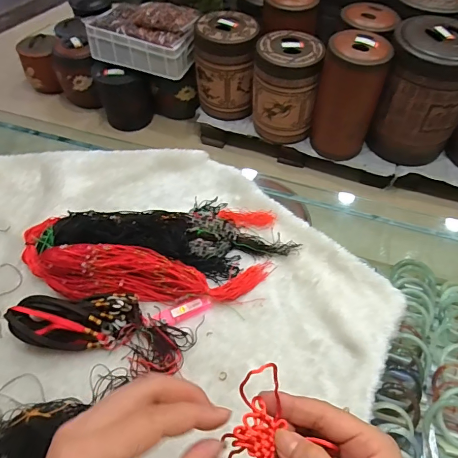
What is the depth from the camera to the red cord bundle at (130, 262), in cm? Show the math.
Opposite edges: (23, 232), (262, 281)
True span across the line of sight ~ 33.9 cm
Span in pixels = sqrt((262 - 23)**2 + (281 - 232)**2) = 244 px
Focal length ~ 390 px
Depth = focal length * true span / span in pixels = 390 * 33.9 / 244 = 54.2 cm
